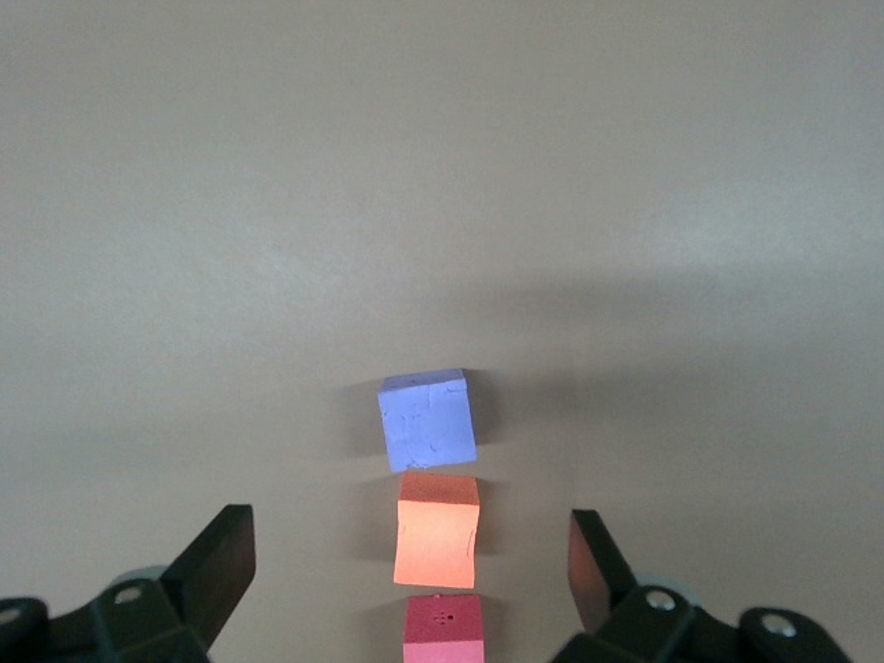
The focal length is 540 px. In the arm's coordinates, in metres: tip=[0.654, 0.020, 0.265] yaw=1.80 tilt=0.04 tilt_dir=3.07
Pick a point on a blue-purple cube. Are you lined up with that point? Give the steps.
Blue-purple cube: pixel (424, 406)
Going straight down, the gripper lands at: (428, 412)
Gap right in the image ≈ -0.002 m
Gap up in the image ≈ 0.004 m
Image right, in the arm's axes = (cos(yaw), sin(yaw)) = (cos(1.80), sin(1.80)) = (-0.227, 0.974)
Image up, in the arm's axes = (-sin(yaw), cos(yaw)) = (-0.974, -0.227)
Move = gap right × image right + gap up × image up = -0.002 × (-0.227, 0.974) + 0.004 × (-0.974, -0.227) = (-0.003, -0.003) m
Goal = tip + move = (0.654, 0.020) + (-0.003, -0.003) = (0.651, 0.017) m
Length of the move = √((-0.003)² + (-0.003)²) = 0.004 m
Lined up (within 0.02 m)? 0.004 < 0.02, so yes
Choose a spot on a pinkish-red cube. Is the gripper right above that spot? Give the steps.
Pinkish-red cube: pixel (444, 622)
Going straight down, the gripper lands at: (428, 412)
Gap right in the image ≈ 0.007 m
Gap up in the image ≈ -0.173 m
Image right, in the arm's axes = (cos(yaw), sin(yaw)) = (cos(1.80), sin(1.80)) = (-0.227, 0.974)
Image up, in the arm's axes = (-sin(yaw), cos(yaw)) = (-0.974, -0.227)
Move = gap right × image right + gap up × image up = 0.007 × (-0.227, 0.974) + (-0.173) × (-0.974, -0.227) = (0.167, 0.046) m
Goal = tip + move = (0.654, 0.020) + (0.167, 0.046) = (0.821, 0.066) m
Length of the move = √(0.167² + 0.046²) = 0.173 m
Lined up (within 0.02 m)? 0.173 ≥ 0.02, so no
